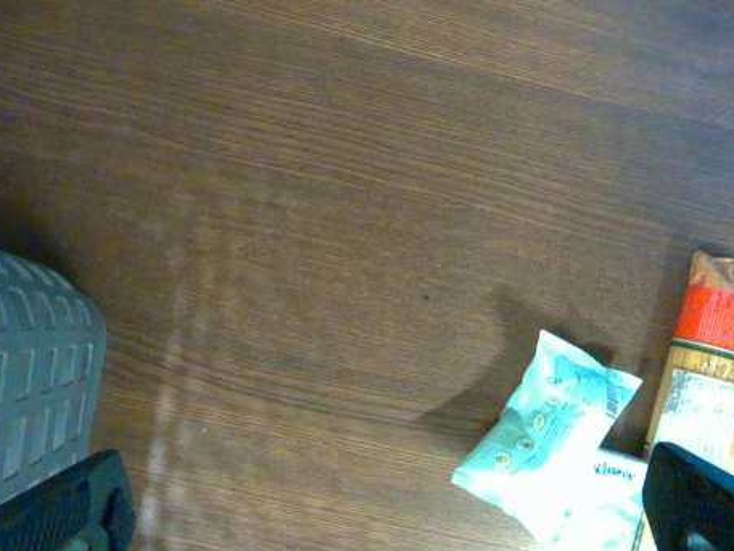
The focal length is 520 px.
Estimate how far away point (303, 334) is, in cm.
37.3
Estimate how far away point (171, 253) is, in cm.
37.1
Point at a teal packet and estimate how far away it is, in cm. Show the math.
Pixel: (527, 466)
Opposite edges: (507, 512), (587, 355)
Span in pixels = √((587 − 507)² + (512 − 355)²) = 176 px
Physical span ≈ 11.7 cm
Distance = focal length × physical span ÷ span in pixels = 520 × 11.7 ÷ 176 = 34.6 cm
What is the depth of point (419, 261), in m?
0.381
